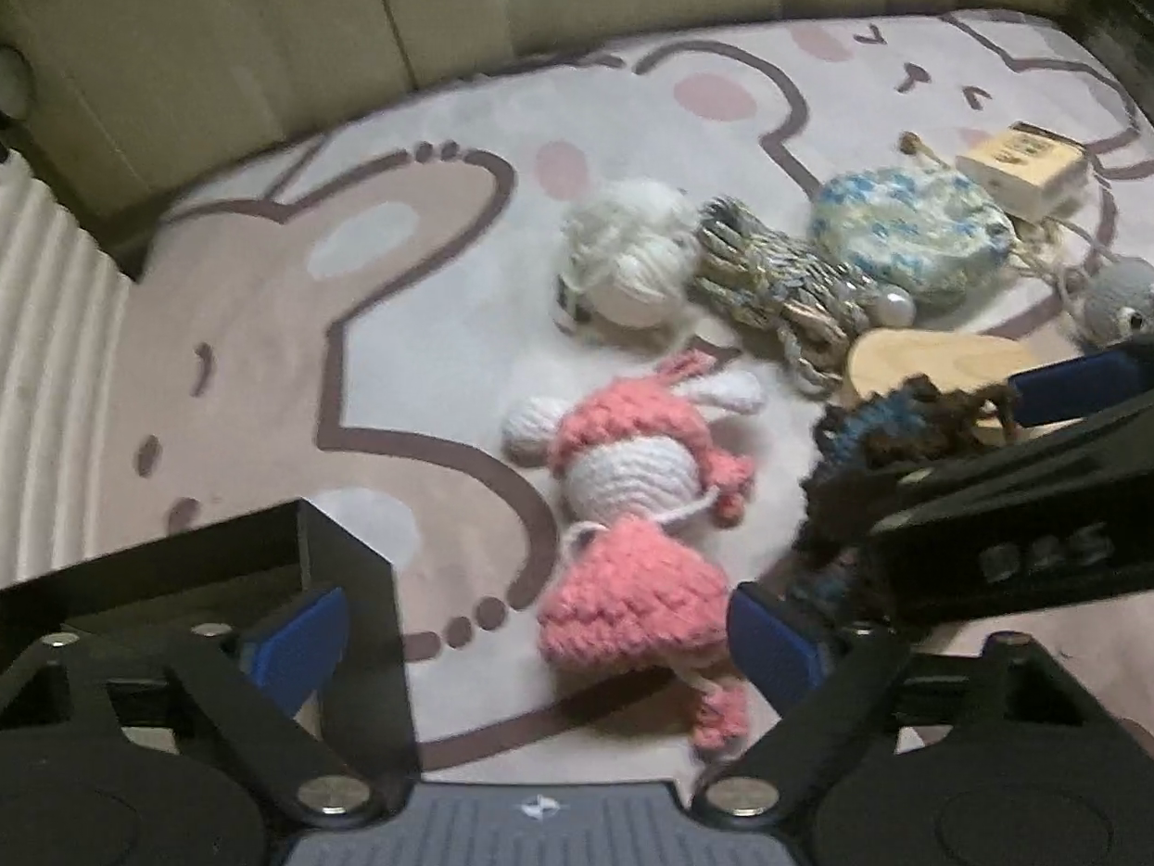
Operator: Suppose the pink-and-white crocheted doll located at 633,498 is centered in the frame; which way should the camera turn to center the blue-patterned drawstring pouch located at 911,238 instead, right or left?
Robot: right
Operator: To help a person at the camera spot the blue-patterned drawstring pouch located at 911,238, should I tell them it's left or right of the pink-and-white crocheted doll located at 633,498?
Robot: right
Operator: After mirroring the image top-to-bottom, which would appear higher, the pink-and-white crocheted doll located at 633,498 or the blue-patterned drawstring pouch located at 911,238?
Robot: the pink-and-white crocheted doll
